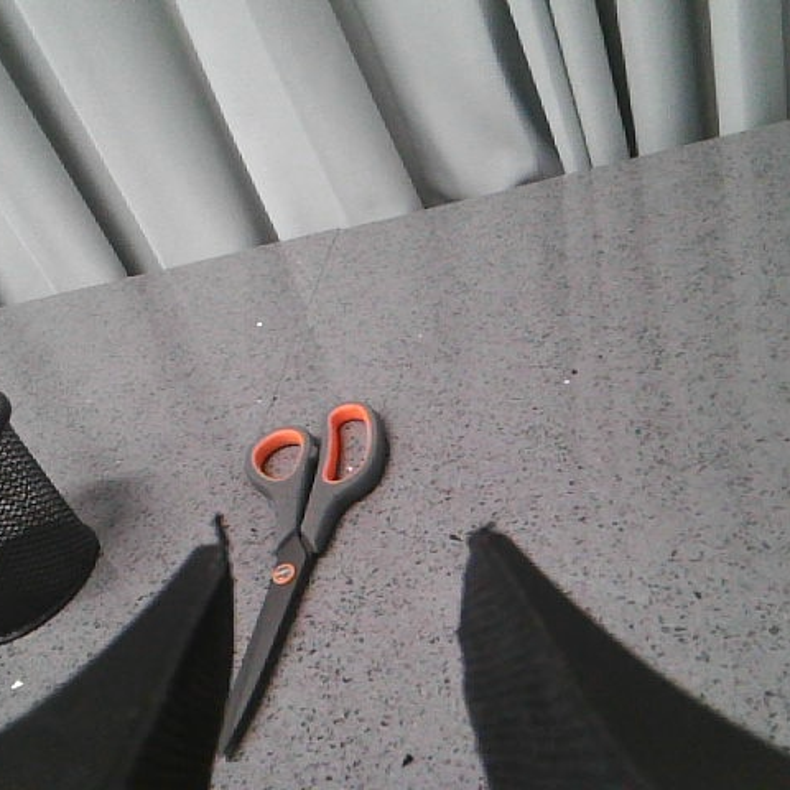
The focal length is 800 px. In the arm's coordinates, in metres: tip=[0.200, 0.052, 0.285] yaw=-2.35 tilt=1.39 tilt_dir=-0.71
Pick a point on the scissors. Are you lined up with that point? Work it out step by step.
Scissors: at (310, 501)
Spot straight below the gripper: below the picture
Offset right in the picture ≈ -0.079 m
Offset up in the picture ≈ 0.220 m
Picture right, in the arm's axes = (cos(yaw), sin(yaw)) = (cos(-2.35), sin(-2.35)) = (-0.703, -0.711)
Picture up, in the arm's axes = (-sin(yaw), cos(yaw)) = (0.711, -0.703)
Move = offset right × picture right + offset up × picture up = -0.079 × (-0.703, -0.711) + 0.220 × (0.711, -0.703) = (0.212, -0.098) m
Target = tip + move = (0.200, 0.052) + (0.212, -0.098) = (0.412, -0.046) m
Distance to move = √(0.212² + (-0.098)²) = 0.234 m
Lined up (within 0.02 m)? 0.234 ≥ 0.02, so no
